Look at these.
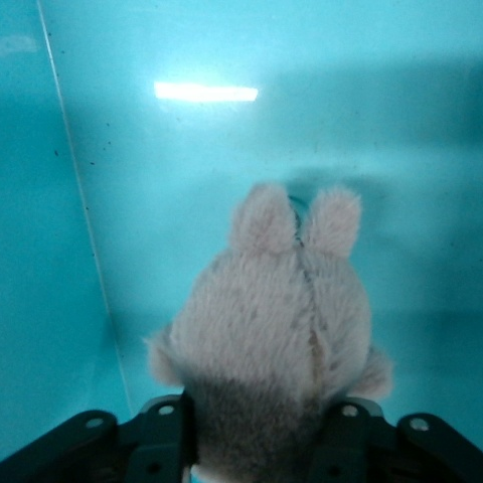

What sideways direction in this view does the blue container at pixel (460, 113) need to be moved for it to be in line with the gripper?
left
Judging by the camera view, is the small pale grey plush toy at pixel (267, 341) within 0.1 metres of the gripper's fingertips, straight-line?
yes
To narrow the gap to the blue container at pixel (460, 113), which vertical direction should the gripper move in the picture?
up
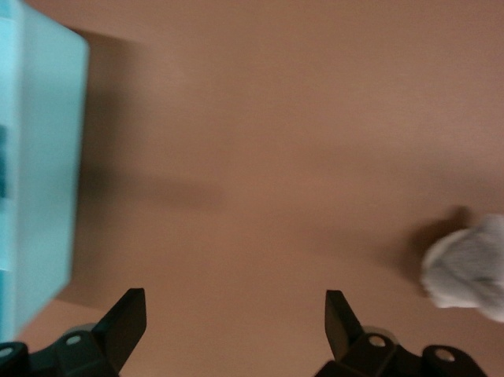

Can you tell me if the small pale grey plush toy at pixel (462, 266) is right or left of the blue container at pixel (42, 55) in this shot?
right
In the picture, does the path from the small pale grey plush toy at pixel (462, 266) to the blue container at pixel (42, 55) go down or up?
up
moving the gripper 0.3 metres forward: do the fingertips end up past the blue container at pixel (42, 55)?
yes
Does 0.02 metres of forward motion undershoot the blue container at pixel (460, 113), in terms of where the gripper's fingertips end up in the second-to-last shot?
no
